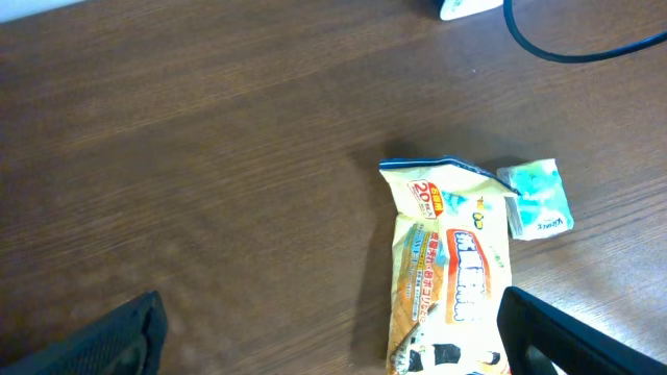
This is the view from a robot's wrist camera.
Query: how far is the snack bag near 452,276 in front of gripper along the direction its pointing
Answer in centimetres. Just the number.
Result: 15.9
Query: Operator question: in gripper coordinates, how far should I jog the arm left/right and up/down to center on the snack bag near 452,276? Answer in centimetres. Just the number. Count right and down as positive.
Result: [+10.3, +12.5]
